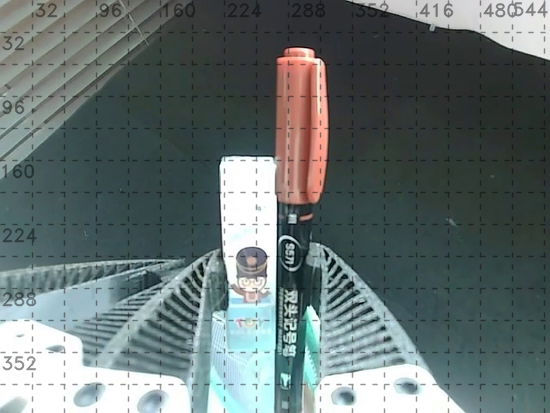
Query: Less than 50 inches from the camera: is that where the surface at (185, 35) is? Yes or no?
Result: Yes
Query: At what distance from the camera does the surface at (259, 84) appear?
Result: 20.6 inches
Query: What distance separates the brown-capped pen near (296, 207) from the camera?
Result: 4.8 inches
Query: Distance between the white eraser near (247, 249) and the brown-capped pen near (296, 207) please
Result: 0.8 inches
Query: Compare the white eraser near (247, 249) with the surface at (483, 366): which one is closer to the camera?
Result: The white eraser near (247, 249)
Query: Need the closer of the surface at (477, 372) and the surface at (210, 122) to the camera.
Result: The surface at (477, 372)
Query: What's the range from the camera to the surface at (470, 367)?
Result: 11.9 inches
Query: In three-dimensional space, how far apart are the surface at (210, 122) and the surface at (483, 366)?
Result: 15.6 inches
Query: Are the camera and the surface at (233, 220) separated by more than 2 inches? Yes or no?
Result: Yes
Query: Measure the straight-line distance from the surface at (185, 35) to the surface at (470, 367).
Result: 23.1 inches
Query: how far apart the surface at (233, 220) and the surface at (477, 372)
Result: 10.8 inches
